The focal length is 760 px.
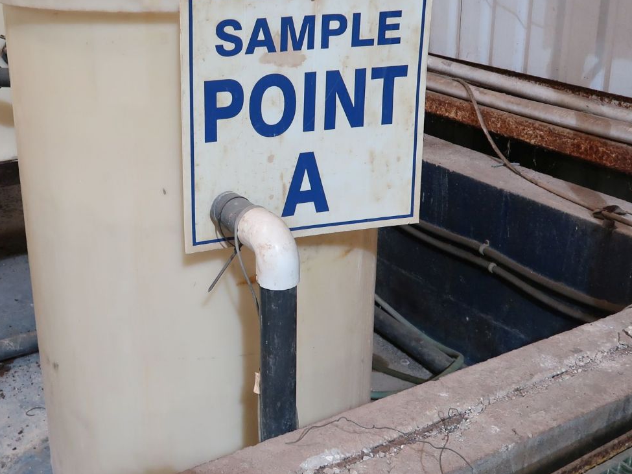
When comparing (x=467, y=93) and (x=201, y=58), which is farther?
(x=467, y=93)

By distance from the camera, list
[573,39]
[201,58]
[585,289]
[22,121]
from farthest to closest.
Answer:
[573,39] → [585,289] → [22,121] → [201,58]

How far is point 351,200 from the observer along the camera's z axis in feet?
4.34

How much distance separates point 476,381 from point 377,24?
65cm

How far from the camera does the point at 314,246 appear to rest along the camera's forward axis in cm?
138

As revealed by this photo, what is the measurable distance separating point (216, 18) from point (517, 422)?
799 mm

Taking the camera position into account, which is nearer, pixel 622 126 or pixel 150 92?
pixel 150 92

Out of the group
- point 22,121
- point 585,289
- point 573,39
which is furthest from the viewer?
point 573,39

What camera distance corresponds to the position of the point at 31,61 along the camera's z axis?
4.04 feet

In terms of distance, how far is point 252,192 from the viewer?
1237 mm

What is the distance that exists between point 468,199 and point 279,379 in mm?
1603

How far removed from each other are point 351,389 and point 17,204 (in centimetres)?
271

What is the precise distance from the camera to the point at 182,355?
1.36m

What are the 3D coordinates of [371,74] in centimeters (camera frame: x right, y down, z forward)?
(9, -27, 125)

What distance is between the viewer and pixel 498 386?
140 cm

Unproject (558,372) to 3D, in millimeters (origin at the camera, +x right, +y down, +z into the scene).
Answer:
(426, 238, 1460)

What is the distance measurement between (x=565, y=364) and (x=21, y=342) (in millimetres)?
1771

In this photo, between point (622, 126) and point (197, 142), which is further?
point (622, 126)

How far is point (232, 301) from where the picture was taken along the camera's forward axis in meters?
1.36

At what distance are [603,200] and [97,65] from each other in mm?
1751

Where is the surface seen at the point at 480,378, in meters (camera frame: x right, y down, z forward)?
(0.28, 0.25, 1.42)

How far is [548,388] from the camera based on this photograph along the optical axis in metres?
1.41

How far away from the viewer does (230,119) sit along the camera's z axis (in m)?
1.18
